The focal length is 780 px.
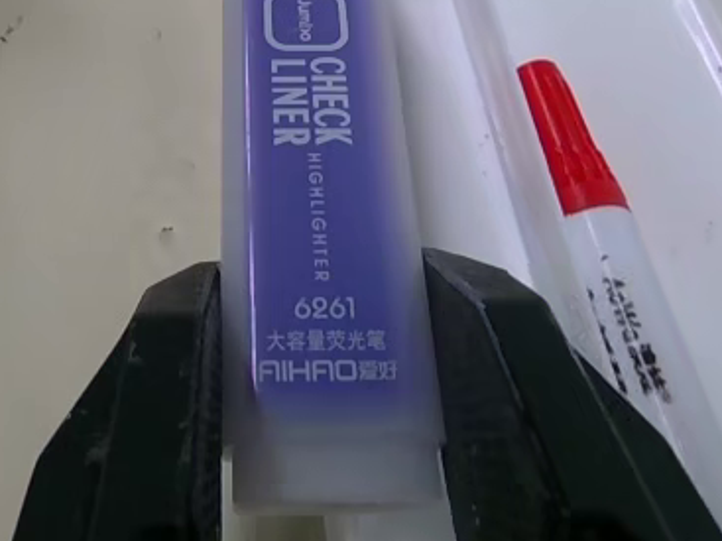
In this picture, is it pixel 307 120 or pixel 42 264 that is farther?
pixel 42 264

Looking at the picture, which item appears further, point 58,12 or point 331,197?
point 58,12

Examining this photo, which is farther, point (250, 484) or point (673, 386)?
point (673, 386)

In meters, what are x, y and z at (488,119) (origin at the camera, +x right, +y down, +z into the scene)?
(0.025, -0.030, 0.156)

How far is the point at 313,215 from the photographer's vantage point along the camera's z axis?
3.62 inches

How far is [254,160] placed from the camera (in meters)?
0.095

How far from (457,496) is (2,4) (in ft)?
0.501

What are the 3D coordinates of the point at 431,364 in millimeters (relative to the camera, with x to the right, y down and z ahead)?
(8, 11, 91)

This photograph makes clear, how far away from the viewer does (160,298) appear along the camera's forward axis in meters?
0.084

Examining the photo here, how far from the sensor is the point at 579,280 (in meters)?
0.137

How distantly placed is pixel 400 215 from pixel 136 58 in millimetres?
97

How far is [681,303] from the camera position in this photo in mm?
142

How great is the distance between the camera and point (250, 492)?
8.6 centimetres

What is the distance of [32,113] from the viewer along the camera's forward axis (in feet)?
0.513

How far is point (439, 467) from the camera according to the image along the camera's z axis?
0.294ft

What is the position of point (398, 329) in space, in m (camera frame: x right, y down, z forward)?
(0.004, 0.007, 0.090)

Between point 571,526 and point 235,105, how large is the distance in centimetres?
6.3

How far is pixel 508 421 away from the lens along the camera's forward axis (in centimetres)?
7.1

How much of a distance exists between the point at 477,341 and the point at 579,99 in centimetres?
9.4

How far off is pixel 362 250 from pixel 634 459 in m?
0.037

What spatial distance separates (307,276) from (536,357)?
27mm
